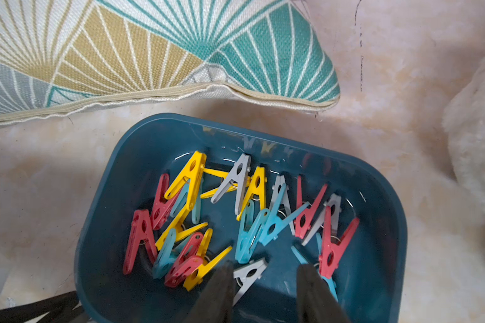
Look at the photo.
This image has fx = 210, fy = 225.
In the photo, the storage box at 97,225 is found to the left of the gripper.
The forward offset of the storage box at 97,225 from the gripper's fingertips along the approach axis is 0.079 m.
